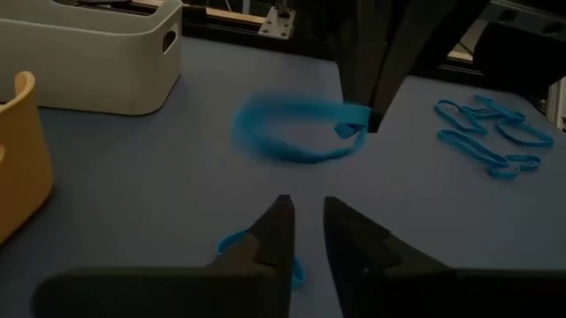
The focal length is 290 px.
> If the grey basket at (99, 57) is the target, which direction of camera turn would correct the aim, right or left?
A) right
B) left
B) left
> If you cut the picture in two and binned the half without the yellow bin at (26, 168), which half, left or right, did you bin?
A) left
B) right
B) right
